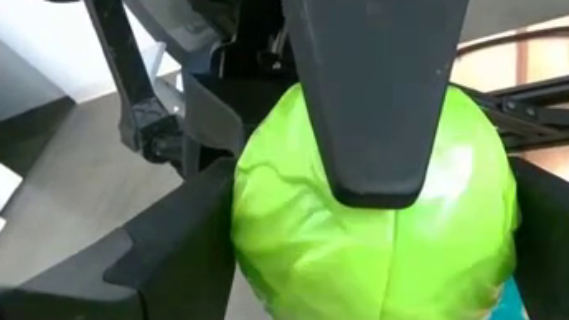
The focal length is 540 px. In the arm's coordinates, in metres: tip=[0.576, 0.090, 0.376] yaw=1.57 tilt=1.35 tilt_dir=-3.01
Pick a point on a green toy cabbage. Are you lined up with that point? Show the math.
Green toy cabbage: at (373, 279)
Where the gripper would land if it went straight down: (374, 181)
Error right in the image ≈ 0.001 m
Error up in the image ≈ -0.028 m
Image right, in the arm's axes = (cos(yaw), sin(yaw)) = (cos(1.57), sin(1.57)) = (0.001, 1.000)
Image up, in the arm's axes = (-sin(yaw), cos(yaw)) = (-1.000, 0.001)
Move = error right · image right + error up · image up = 0.001 · (0.001, 1.000) + (-0.028) · (-1.000, 0.001) = (0.028, 0.001) m
New position = tip + move = (0.576, 0.090) + (0.028, 0.001) = (0.604, 0.091) m
Length of the move = √(0.028² + 0.001²) = 0.028 m
Lined up (within 0.02 m)? 0.028 ≥ 0.02, so no
